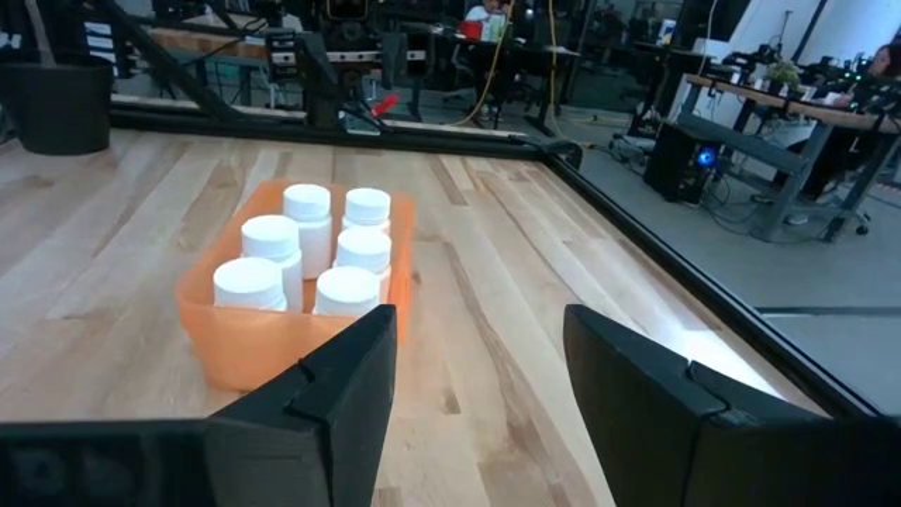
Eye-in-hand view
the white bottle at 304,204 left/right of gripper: Left
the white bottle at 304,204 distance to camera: 335 millimetres
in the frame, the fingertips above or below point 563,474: Above
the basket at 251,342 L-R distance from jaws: Left by 113 millimetres
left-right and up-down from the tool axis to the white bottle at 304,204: Left by 116 millimetres, down by 28 millimetres
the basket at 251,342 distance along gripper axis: 110 millimetres
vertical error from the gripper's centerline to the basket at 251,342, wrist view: Down by 71 millimetres
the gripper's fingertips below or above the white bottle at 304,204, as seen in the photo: Below
